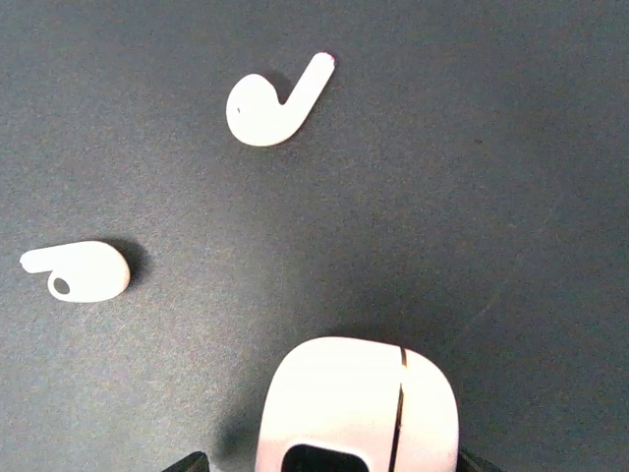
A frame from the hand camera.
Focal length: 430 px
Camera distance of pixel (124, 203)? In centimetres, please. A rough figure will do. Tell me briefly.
Estimated at 12 cm.
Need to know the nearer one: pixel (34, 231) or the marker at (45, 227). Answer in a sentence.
I don't see any marker in this image.
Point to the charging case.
(355, 402)
